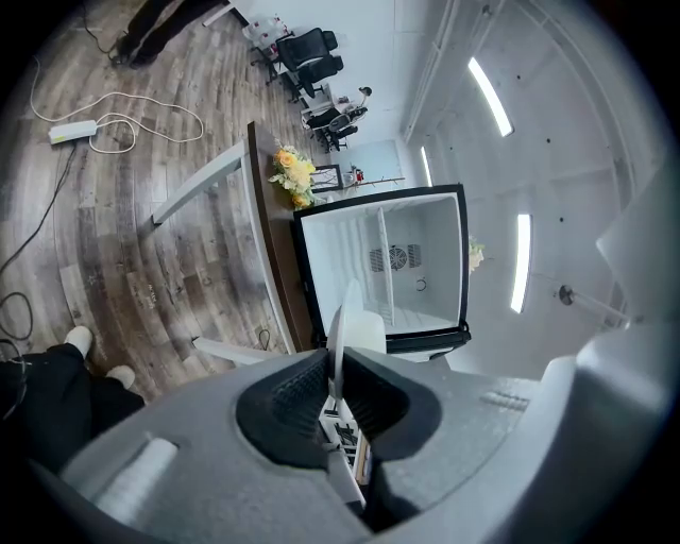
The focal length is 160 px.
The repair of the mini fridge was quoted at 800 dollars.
**Depth reading at point (x=226, y=260), in m?**
1.01 meters

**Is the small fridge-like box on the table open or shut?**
It is open, with its white interior showing.

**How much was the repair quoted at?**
800 dollars

**Which one is more in the foreground, the point at (x=340, y=328) or point (x=411, y=163)?**
the point at (x=340, y=328)

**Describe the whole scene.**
A gripper with dark pads is in front of an open, black-edged box with a white interior, which sits on a dark table beside yellow and orange flowers. The room has a wood-look floor, white walls, bright ceiling lights and black office chairs in the background. People's legs are visible at the edges, and a white power strip with cables lies on the floor.

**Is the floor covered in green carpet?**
No, the floor has a wood-plank look in grey and brown.

**What depth would a depth sensor at the camera report for point (x=327, y=143), in m?**
3.85 meters

